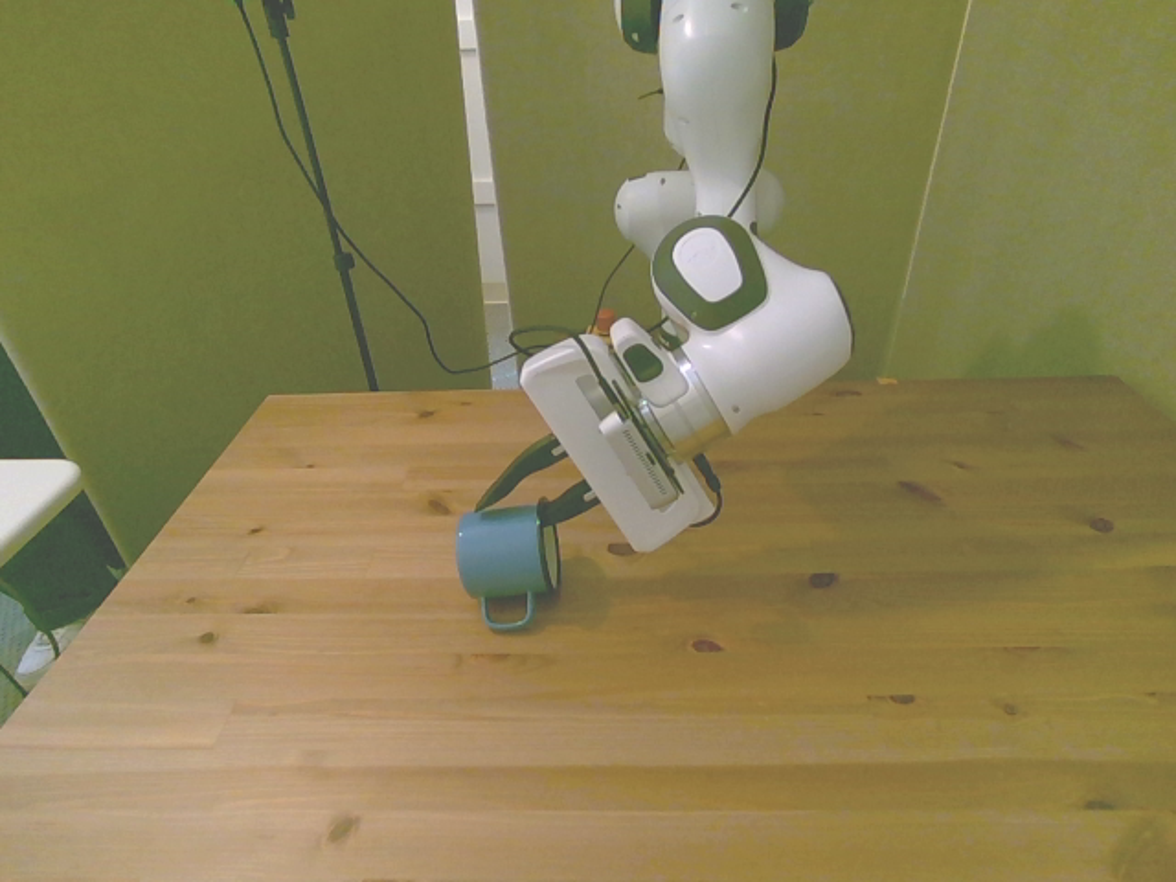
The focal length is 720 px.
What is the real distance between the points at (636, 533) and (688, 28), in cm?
45.4
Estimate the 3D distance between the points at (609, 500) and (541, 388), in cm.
11.4
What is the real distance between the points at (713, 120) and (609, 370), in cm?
28.5
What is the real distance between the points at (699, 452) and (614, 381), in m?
0.09
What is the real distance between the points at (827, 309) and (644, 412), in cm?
16.2
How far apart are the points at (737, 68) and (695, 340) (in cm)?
26.0
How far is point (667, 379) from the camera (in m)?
0.57
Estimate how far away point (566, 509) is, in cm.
62.9
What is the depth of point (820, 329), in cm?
55.3
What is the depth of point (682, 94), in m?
0.67
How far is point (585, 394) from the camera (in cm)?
58.8
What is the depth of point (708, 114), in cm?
67.6
